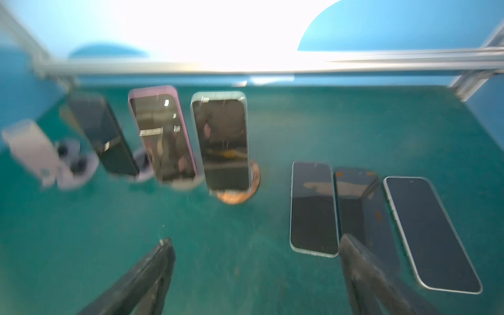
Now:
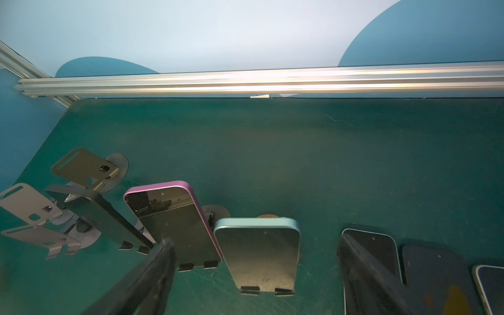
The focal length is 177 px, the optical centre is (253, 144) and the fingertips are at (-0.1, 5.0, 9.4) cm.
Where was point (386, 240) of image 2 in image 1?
[324, 166]
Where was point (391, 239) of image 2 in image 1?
[328, 166]
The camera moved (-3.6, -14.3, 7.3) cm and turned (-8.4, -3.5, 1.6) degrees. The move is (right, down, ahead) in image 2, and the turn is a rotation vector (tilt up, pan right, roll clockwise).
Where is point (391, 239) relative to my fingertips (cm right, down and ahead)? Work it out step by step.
Match in image 1: (328, 166)
Lens distortion: small
Without the rotation = (328, 166) rotated by (8.4, 3.5, -1.6) degrees = (341, 138)
Shift in y = 138 - 239 = -101 px
Pixels from centre = 138 - 144 = -6 px
Depth = (focal length * move down - pixels from centre * move ahead) / shift = (177 * (-14.3) - (-6) * 7.3) / (-101) = (-2531.1 - (-43.8)) / (-101) = -2487.3 / (-101) = 24.6 cm
Right of the camera: about 19.1 cm
Down from the camera: about 12.3 cm
Offset = (right, down, depth) - fingertips = (19.1, 12.3, 24.6) - (-0.1, 5.0, 9.4) = (19.2, 7.3, 15.2) cm
Between the fingers? no
